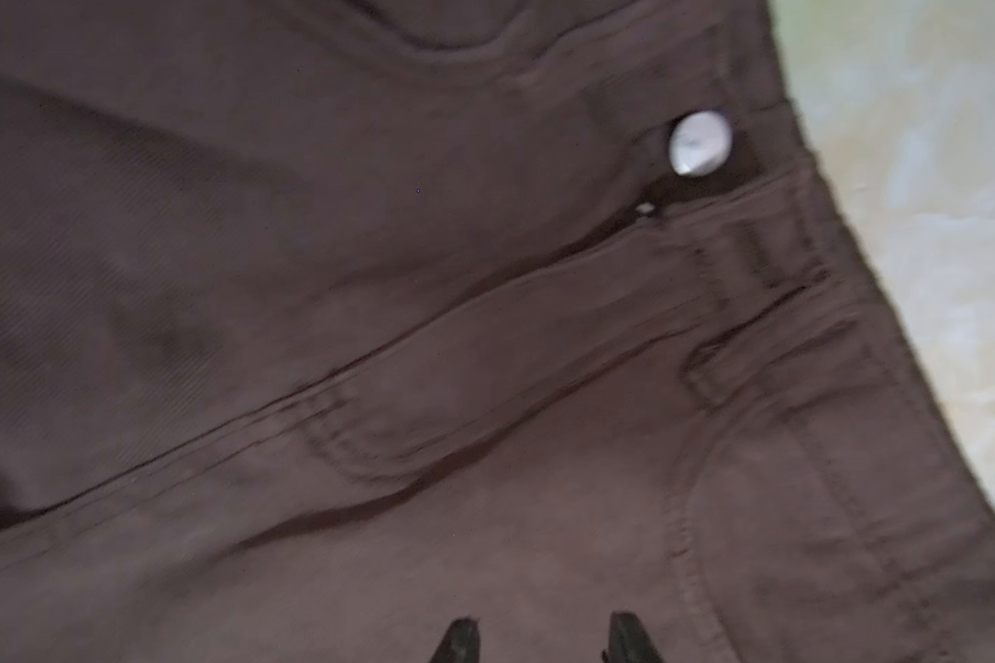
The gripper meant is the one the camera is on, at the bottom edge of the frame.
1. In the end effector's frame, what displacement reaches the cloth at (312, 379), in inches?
Left by 2.9 in; up by 1.0 in; forward by 2.9 in
